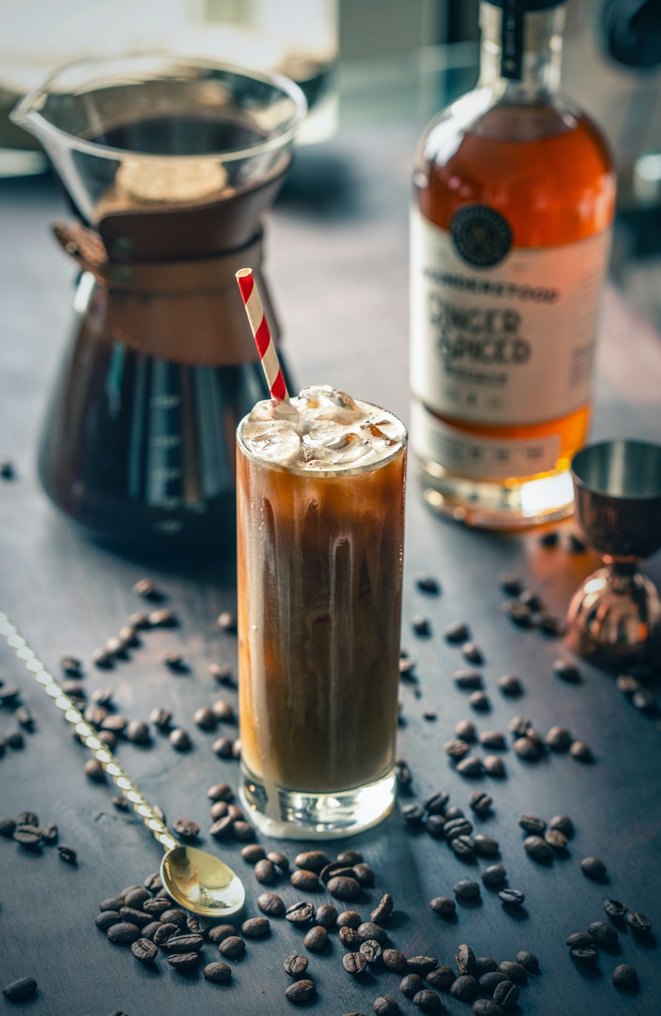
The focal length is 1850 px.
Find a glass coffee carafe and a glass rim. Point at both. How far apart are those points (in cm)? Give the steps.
Glass coffee carafe: at (158, 288), depth ≈ 76.7 cm
Glass rim: at (48, 129), depth ≈ 76.2 cm
Difference across the image ≈ 7.9 cm
Depth difference = 76.7 - 76.2 = 0.5 cm
Distance = sqrt(difference across the image^2 + depth difference^2) = sqrt(7.9^2 + 0.5^2) = 7.9 cm
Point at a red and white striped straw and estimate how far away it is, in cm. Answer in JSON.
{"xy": [262, 334], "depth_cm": 64.8}
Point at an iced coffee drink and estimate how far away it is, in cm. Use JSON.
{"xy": [319, 612], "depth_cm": 65.5}
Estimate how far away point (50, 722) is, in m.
0.737
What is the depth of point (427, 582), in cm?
80.4
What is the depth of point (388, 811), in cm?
70.1
